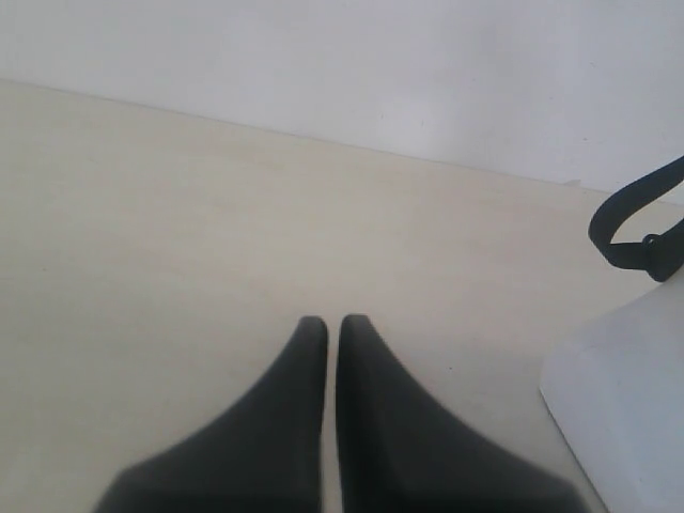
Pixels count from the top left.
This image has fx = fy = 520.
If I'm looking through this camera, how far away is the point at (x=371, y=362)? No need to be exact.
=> 93mm.
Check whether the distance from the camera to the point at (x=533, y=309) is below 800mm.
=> Yes.
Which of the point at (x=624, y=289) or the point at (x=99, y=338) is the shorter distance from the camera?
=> The point at (x=99, y=338).
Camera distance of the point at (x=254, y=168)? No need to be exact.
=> 609mm.
